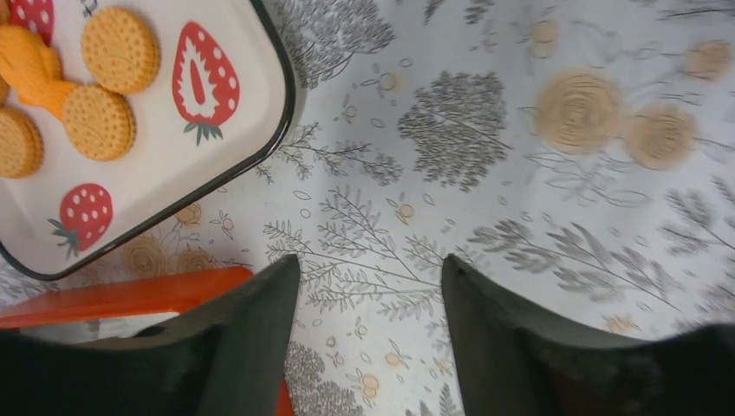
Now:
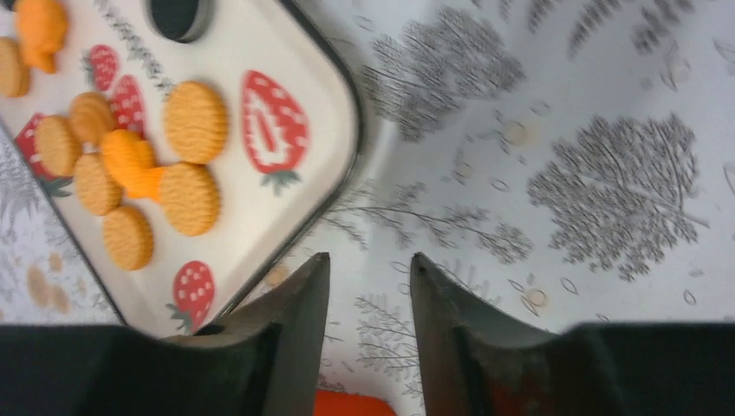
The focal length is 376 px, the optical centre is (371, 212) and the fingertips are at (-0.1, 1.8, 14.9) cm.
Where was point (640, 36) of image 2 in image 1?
[469, 13]
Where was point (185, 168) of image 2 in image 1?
[102, 94]
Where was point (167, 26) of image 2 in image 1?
out of view
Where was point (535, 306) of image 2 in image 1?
[405, 217]
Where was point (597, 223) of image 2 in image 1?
[445, 150]
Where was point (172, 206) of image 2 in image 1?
[78, 126]
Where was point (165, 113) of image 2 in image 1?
[86, 30]
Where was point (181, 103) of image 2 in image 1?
[109, 29]
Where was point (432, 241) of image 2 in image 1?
[327, 171]
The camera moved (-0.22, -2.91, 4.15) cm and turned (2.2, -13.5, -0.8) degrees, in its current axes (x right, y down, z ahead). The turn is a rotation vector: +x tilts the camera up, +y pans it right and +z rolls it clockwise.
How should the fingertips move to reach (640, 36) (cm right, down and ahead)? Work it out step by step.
Same point in image 1: (469, 13)
Lens distortion: small
With the camera's turn undone = (469, 13) rotated by (-2.2, 13.5, 0.8) degrees = (572, 15)
Disparity in x = 572 - 640 = -68 px
Pixels from centre = 572 - 371 = 201 px
Depth = (focal length * move right - pixels from centre * move ahead) / disparity = (376 * (-0.22) - 201 * 4.15) / (-68) = (-82.72 - 834.15) / (-68) = -916.87 / (-68) = 13.5 cm
Right of the camera ≈ 9.8 cm
Down from the camera ≈ -6.4 cm
From the fingertips = (right, down, depth) - fingertips = (9.8, -6.4, 13.5) - (-0.1, 1.8, 14.9) = (9.9, -8.2, -1.4) cm
If I closed now, would that point be between the fingertips? no
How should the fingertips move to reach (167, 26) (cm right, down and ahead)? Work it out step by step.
Same point in image 1: out of view, so can't triangulate
Depth ≈ 22.1 cm
Right of the camera ≈ -12.1 cm
Down from the camera ≈ -11.1 cm
From the fingertips = (right, down, depth) - fingertips = (-12.1, -11.1, 22.1) - (-0.1, 1.8, 14.9) = (-12.0, -12.9, 7.2) cm
If I closed now, would that point be between the fingertips? no
